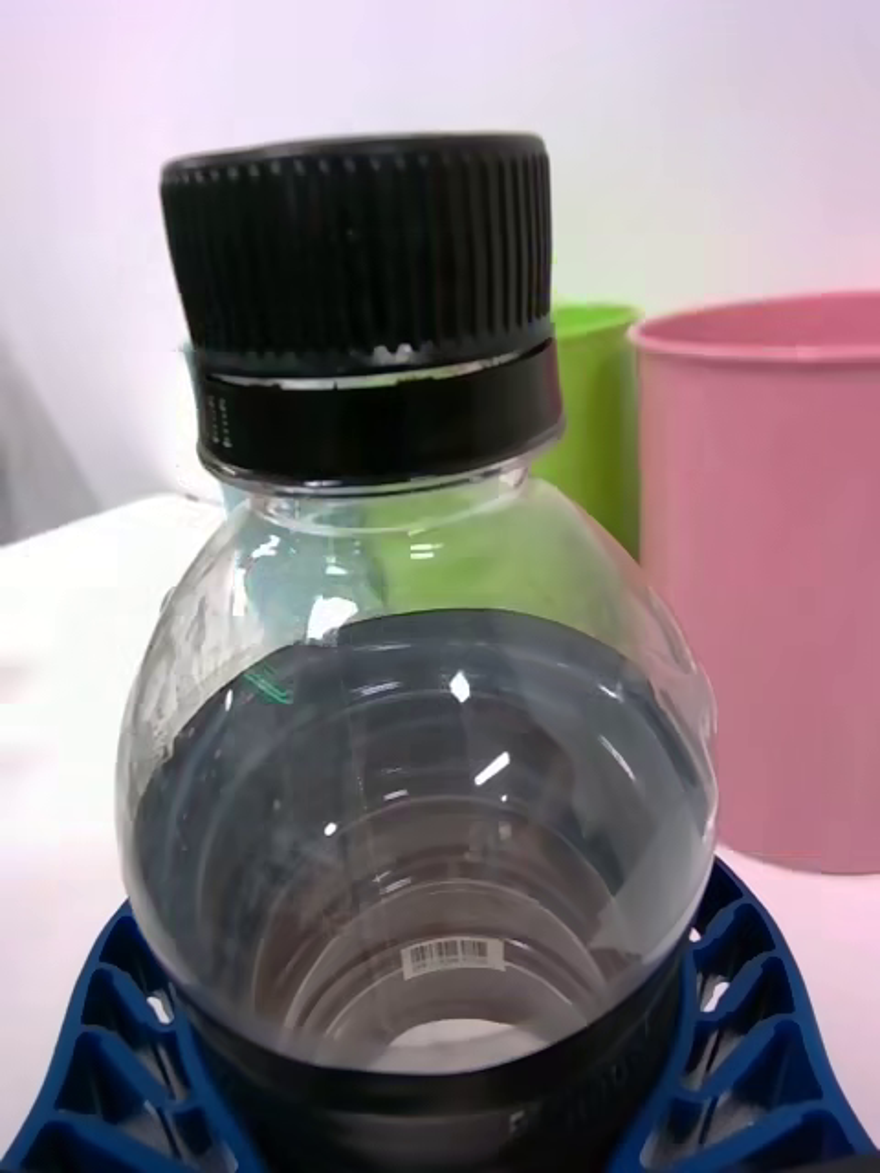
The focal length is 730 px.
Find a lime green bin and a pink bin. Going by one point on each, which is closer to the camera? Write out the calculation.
Lime green bin: at (596, 459), depth ≈ 36.0 cm
Pink bin: at (761, 459), depth ≈ 25.0 cm
Depths: 25.0 < 36.0
Closer: pink bin
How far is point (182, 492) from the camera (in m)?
0.922
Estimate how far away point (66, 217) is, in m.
0.827
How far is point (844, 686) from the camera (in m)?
0.275
